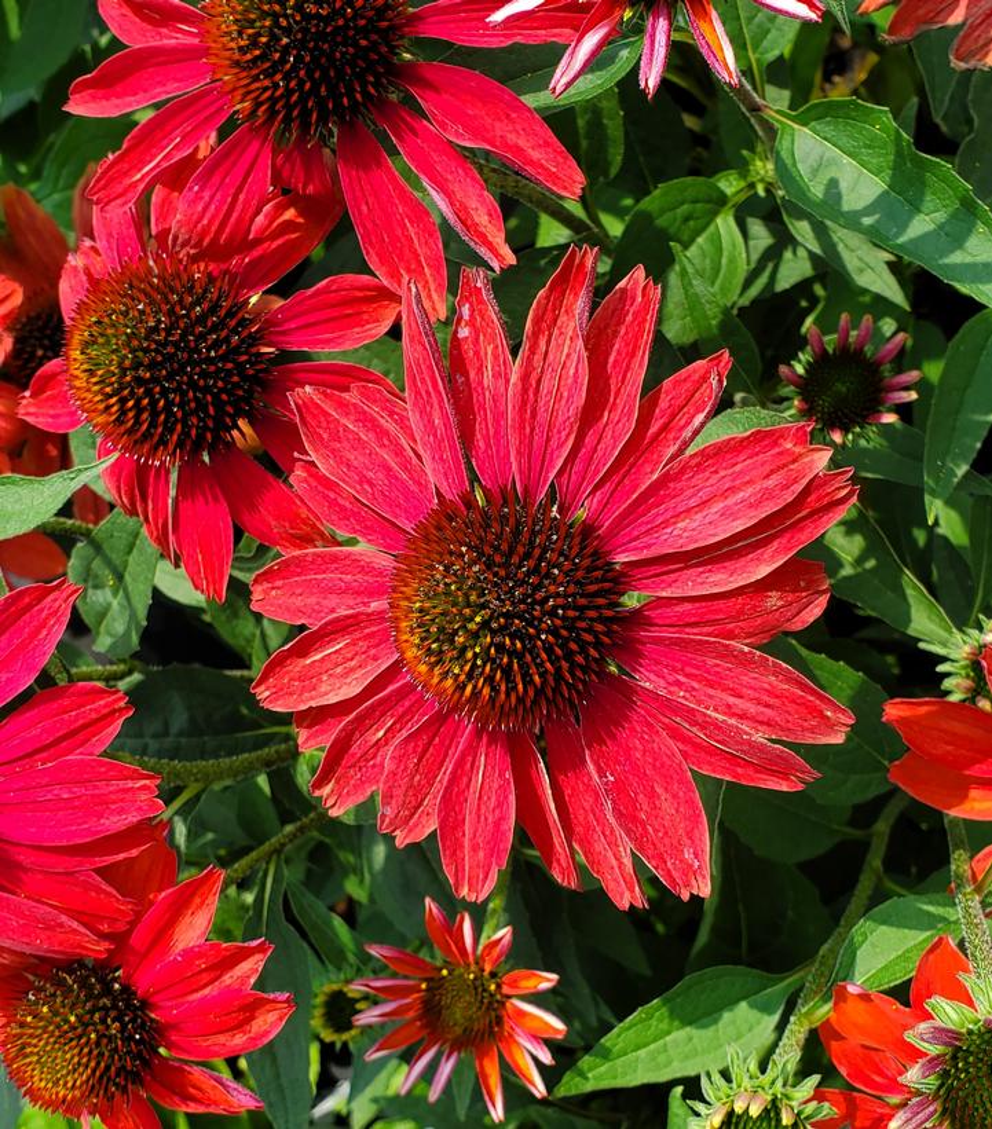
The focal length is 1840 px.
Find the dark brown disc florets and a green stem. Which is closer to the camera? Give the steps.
Dark brown disc florets: at (507, 611), depth ≈ 28.5 cm
Green stem: at (839, 935), depth ≈ 31.9 cm
Depths: 28.5 < 31.9
Closer: dark brown disc florets
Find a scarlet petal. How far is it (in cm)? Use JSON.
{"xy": [551, 374], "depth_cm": 27.3}
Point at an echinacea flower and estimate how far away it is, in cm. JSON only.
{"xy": [544, 590], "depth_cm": 28.3}
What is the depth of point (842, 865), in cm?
40.4
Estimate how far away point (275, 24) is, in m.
0.29
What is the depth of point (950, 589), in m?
0.36
